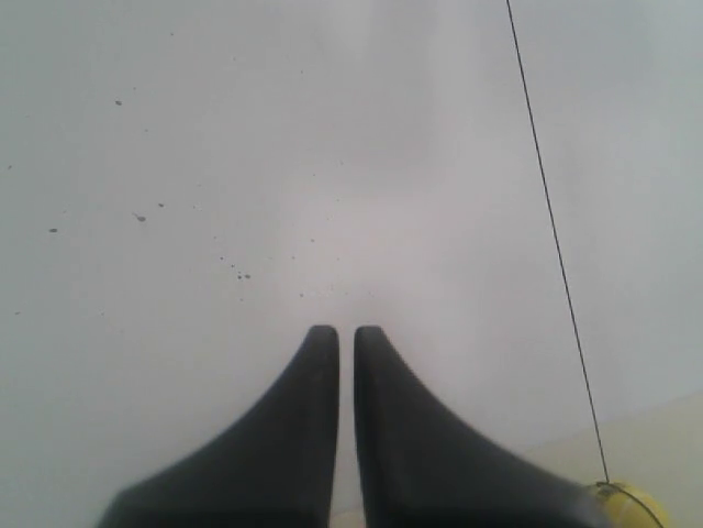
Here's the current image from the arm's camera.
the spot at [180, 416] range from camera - 0.616 m
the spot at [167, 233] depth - 0.636 m
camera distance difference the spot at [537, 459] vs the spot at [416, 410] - 0.653 m
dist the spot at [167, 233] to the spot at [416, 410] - 0.598 m
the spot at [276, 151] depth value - 0.677 m
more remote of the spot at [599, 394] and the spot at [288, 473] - the spot at [599, 394]
